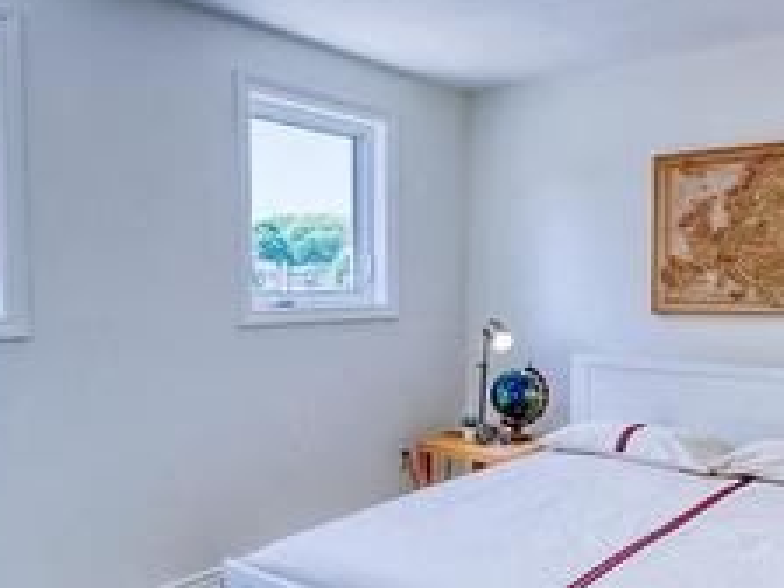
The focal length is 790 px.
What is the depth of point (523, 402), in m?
3.803
